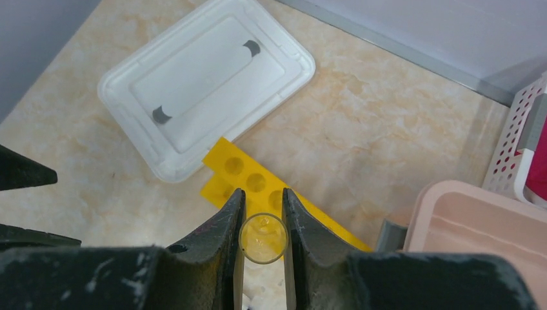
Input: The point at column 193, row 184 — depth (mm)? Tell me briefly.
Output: Looking through the camera, the point at column 193, row 184 is about 409 millimetres away.
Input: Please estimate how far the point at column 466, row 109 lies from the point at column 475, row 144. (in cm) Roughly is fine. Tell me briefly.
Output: The point at column 466, row 109 and the point at column 475, row 144 are 6 centimetres apart.
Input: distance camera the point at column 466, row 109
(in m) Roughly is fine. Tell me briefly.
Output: The point at column 466, row 109 is at a depth of 0.42 metres.
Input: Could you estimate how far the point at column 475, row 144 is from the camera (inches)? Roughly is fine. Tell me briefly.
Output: The z-distance from the camera to the point at column 475, row 144 is 16 inches.
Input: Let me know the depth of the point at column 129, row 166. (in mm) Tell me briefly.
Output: The distance from the camera to the point at column 129, row 166 is 418 millimetres.
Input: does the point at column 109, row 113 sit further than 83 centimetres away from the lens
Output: No
